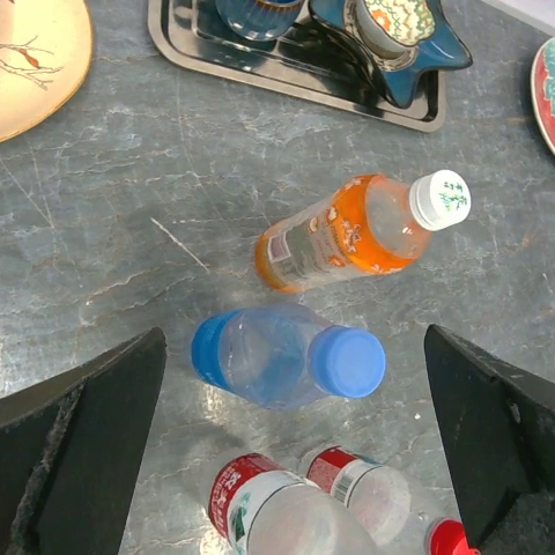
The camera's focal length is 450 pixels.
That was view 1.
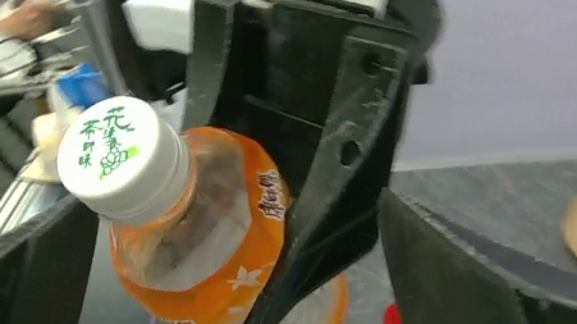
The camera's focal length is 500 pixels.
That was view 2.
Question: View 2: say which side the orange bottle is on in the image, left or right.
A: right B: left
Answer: B

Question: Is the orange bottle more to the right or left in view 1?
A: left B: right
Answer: B

